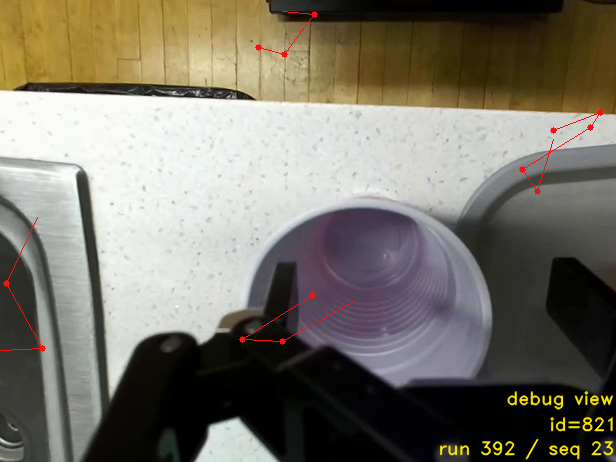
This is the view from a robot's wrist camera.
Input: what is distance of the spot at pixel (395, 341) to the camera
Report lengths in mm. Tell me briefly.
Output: Roughly 242 millimetres.
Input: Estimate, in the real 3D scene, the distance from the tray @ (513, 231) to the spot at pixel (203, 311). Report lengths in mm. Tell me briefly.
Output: About 200 millimetres.
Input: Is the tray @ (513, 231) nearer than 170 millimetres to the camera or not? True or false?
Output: false
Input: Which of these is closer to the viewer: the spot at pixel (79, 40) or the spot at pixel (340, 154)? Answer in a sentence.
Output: The spot at pixel (340, 154) is closer to the camera.
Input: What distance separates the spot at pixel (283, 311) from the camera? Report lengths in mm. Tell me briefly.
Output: Around 128 millimetres.
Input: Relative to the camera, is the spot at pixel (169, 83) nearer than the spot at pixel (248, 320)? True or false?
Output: false
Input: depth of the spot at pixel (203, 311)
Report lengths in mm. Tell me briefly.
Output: About 308 millimetres.
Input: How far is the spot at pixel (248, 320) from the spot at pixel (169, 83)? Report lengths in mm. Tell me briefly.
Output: Close to 1156 millimetres.
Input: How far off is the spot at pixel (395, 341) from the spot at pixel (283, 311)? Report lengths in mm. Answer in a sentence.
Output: It's about 130 millimetres.
